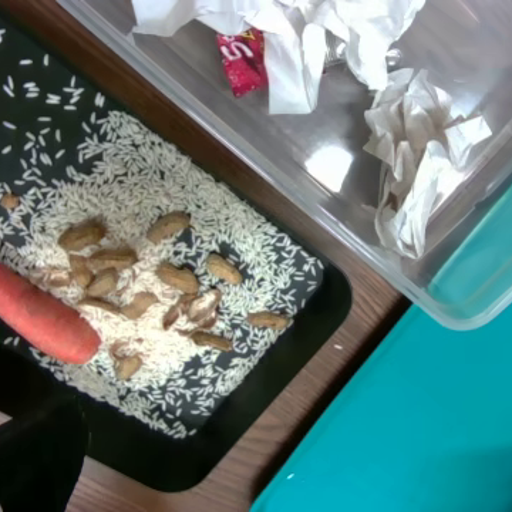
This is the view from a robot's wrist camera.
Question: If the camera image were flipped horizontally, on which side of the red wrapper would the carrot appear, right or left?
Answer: Right

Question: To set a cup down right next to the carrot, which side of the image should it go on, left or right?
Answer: Left

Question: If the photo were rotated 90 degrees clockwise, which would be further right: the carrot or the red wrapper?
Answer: The red wrapper

